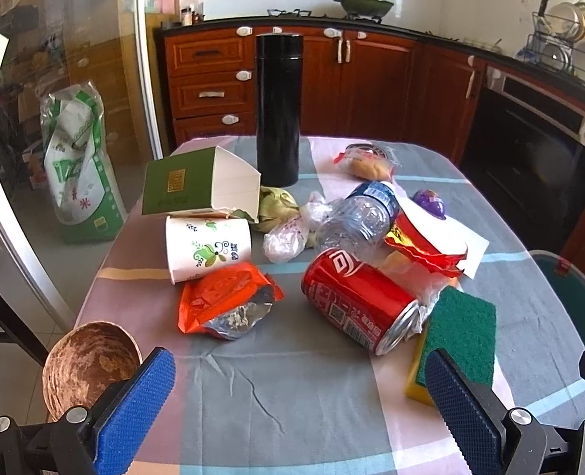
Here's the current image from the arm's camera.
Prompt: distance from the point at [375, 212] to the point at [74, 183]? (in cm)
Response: ~109.9 cm

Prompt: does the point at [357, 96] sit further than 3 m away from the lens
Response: no

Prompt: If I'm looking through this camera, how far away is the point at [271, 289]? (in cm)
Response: ~25.5 cm

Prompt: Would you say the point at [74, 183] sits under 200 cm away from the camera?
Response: yes

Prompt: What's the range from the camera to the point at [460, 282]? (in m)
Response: ~0.319 m

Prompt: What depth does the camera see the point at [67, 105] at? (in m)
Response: ~0.824 m

